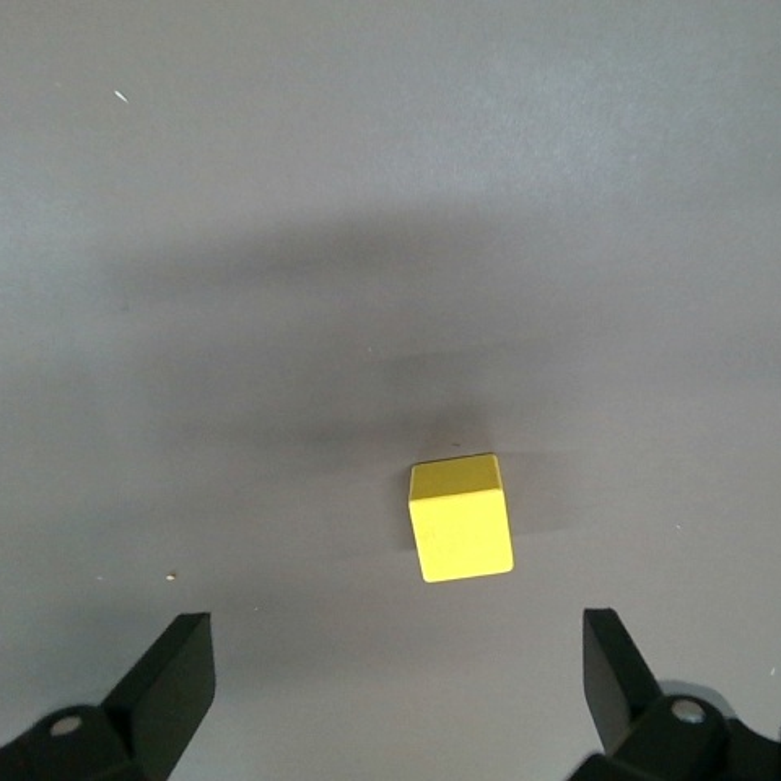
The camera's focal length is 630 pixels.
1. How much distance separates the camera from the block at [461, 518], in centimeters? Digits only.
32.7
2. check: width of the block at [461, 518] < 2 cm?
No.
